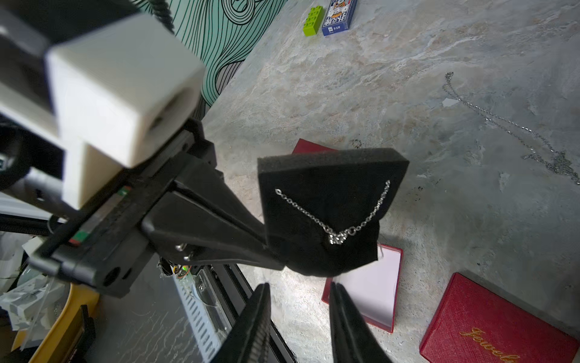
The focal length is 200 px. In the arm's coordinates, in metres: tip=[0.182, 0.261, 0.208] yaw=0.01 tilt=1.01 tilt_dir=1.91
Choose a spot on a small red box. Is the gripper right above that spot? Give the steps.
Small red box: pixel (480, 329)
Spot straight below the gripper: (368, 292)
Error right in the picture ≈ 0.100 m
Error up in the picture ≈ -0.027 m
Picture right, in the arm's axes = (cos(yaw), sin(yaw)) = (cos(0.01), sin(0.01)) = (1.000, 0.010)
Picture up, in the arm's axes = (-sin(yaw), cos(yaw)) = (-0.010, 1.000)
Move = error right × picture right + error up × picture up = 0.100 × (1.000, 0.010) + (-0.027) × (-0.010, 1.000) = (0.100, -0.026) m
Goal = tip + move = (0.182, 0.261) + (0.100, -0.026) = (0.282, 0.235) m
Distance to move = √(0.100² + (-0.026)²) = 0.103 m
Lined up (within 0.02 m)? 0.103 ≥ 0.02, so no
